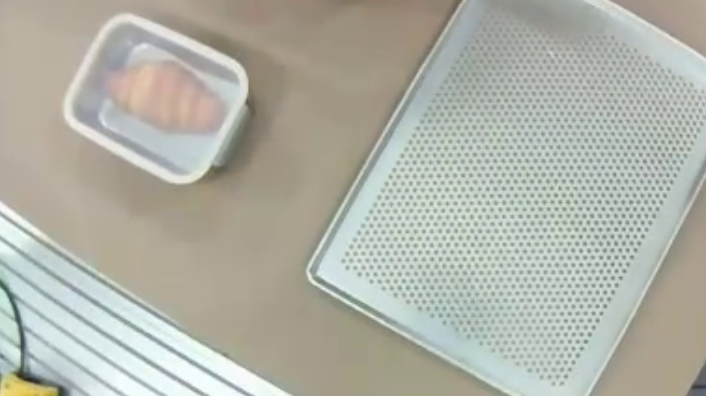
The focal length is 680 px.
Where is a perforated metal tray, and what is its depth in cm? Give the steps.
Pixel: (538, 185)
Edges: (399, 107), (663, 258)
Apparent span = sqrt((663 - 399)^2 + (258 - 107)^2) = 304 px
Actual span ≈ 30.8 cm
Depth = focal length * actual span / apparent span = 680 * 30.8 / 304 = 68.9 cm
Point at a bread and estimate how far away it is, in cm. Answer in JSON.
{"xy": [163, 98], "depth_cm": 63.7}
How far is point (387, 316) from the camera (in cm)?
67.2
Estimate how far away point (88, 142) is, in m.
0.68
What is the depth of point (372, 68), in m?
0.67
